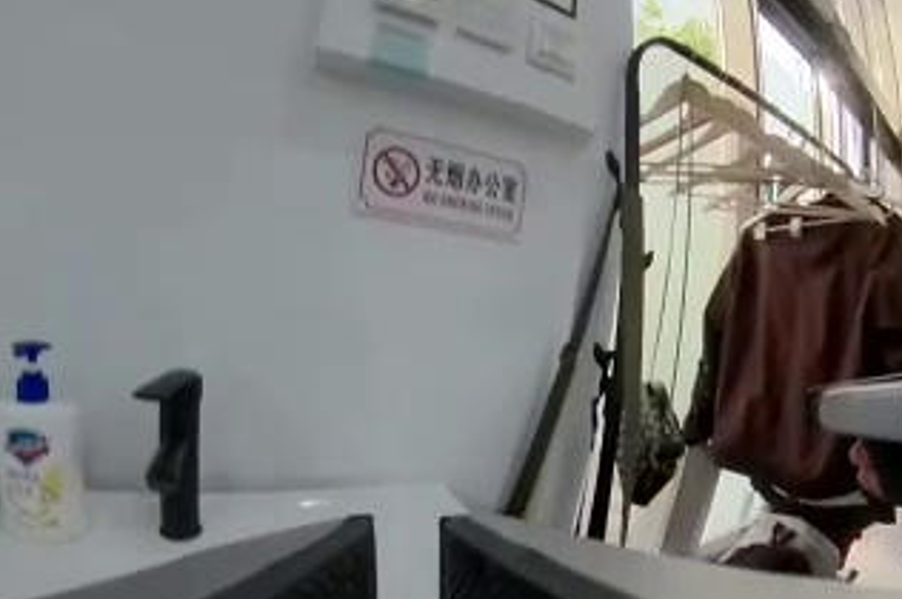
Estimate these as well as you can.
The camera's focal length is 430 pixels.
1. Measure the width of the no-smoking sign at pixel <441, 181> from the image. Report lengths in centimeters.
About 11.4 centimeters, judging by the image.
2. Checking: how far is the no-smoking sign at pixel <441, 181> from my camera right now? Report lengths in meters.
I'd say 0.579 meters.
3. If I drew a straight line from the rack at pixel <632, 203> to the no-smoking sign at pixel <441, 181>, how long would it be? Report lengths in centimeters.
It comes to 29.0 centimeters.
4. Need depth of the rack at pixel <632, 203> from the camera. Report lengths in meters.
Depth: 0.590 meters.
